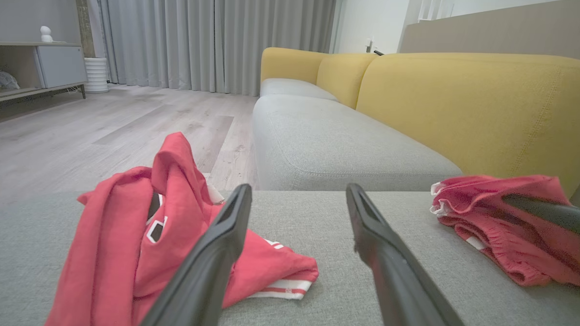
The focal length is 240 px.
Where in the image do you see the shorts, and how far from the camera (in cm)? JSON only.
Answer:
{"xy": [495, 205], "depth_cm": 25.4}

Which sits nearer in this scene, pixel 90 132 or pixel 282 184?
pixel 282 184

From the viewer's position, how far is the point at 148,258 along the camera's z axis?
6.35 inches

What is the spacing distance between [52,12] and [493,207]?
137.13 inches

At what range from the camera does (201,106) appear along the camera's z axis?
249.7cm

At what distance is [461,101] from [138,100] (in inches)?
109.62

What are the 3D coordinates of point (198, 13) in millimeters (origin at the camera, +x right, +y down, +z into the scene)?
(-1141, -1877, 3037)

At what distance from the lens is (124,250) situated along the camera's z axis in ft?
0.548

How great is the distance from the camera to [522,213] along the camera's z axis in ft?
0.764

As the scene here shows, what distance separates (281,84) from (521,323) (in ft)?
7.114

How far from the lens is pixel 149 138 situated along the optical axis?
1.540 meters

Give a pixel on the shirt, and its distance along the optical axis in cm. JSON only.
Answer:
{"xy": [132, 249], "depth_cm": 16.9}

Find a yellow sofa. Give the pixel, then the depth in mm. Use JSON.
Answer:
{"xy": [472, 107], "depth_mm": 714}

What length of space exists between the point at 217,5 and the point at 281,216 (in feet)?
11.537

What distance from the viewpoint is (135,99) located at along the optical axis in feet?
8.272

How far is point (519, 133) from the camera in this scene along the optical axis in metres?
0.576

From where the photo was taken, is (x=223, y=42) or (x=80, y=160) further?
(x=223, y=42)

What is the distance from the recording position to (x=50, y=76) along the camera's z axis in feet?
6.158

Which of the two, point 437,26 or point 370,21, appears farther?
point 370,21

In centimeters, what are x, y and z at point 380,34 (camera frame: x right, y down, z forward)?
(74.2, -105.6, 193.7)
